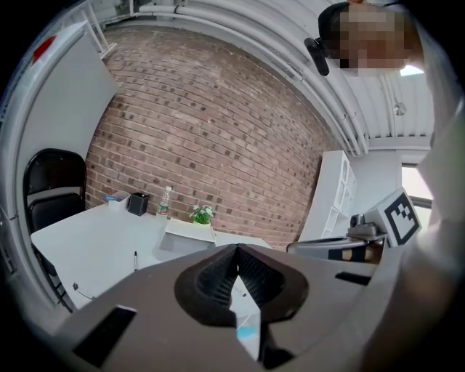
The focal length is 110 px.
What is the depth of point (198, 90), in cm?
65.3
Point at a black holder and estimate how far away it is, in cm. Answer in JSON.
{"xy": [139, 200], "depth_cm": 52.9}
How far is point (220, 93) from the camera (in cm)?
71.3
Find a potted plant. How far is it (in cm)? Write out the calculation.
Pixel: (202, 215)
Opposite edges: (191, 213), (213, 216)
Size in pixels = √((213 − 191)² + (216 − 213)²) = 22 px
Actual size ≈ 13.4 cm
Distance = focal length × actual size ÷ size in pixels = 110 × 13.4 ÷ 22 = 67.0 cm
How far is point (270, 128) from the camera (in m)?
0.904
